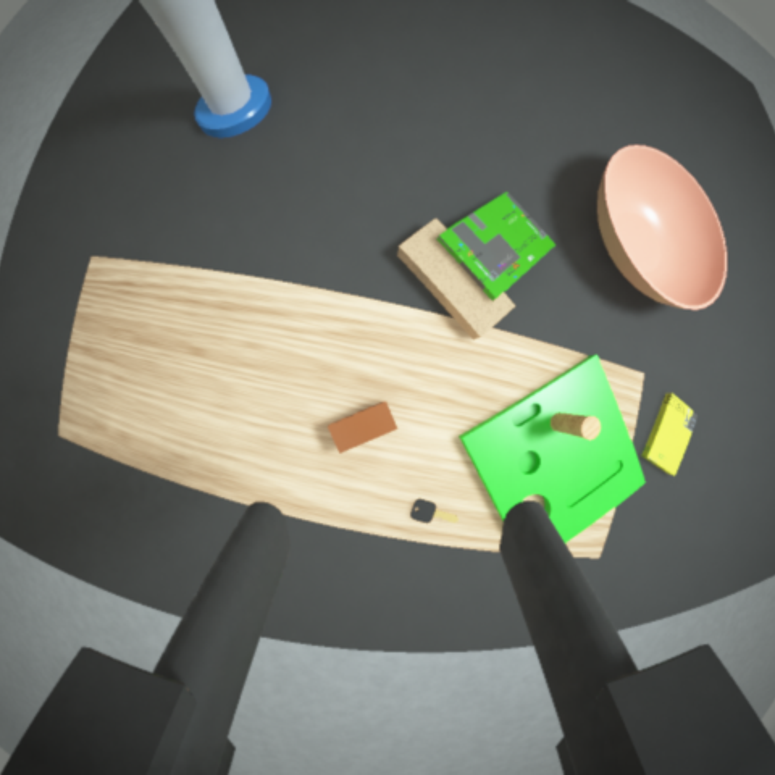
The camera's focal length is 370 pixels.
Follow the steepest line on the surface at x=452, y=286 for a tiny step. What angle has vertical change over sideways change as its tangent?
about 1°

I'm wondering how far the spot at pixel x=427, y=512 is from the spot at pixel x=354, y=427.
about 10.8 cm

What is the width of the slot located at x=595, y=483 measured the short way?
about 1.4 cm

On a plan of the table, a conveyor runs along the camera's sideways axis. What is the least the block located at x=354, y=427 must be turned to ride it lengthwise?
about 23°

